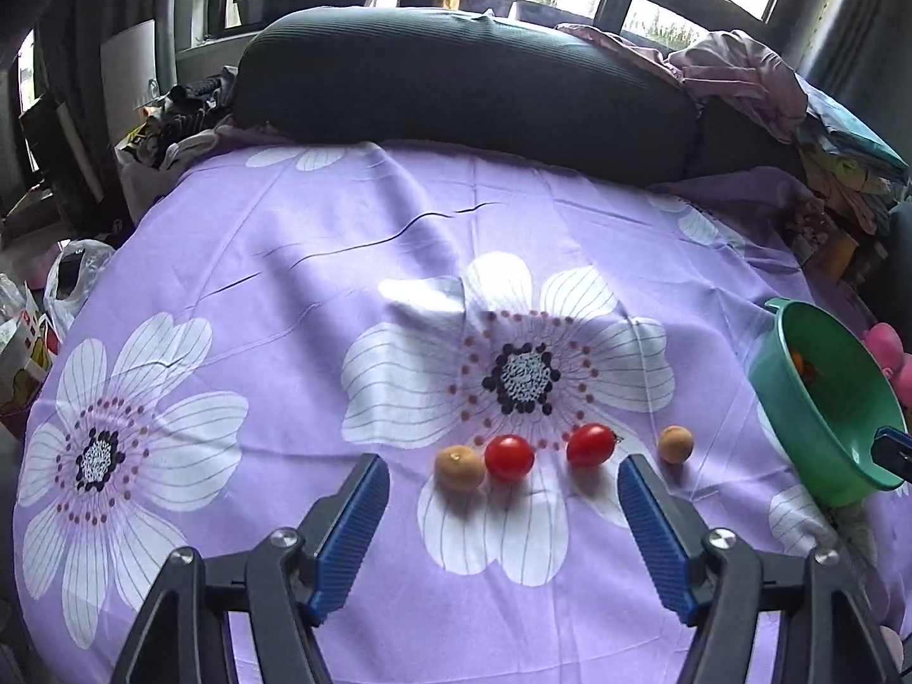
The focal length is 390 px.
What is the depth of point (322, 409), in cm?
20.6
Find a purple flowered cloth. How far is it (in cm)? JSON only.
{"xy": [247, 348], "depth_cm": 22.3}
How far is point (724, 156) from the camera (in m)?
0.535
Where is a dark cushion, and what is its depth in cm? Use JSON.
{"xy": [329, 76], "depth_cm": 39.7}
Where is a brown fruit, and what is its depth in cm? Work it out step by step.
Pixel: (459, 470)
Endpoints: (434, 469), (485, 469)
Apparent span = 485 - 434 = 51 px
Real span: about 2.7 cm
Depth = focal length * real span / apparent span = 390 * 2.7 / 51 = 20.6 cm
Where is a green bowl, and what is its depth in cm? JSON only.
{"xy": [824, 425], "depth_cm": 19.9}
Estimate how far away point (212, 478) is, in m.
0.165
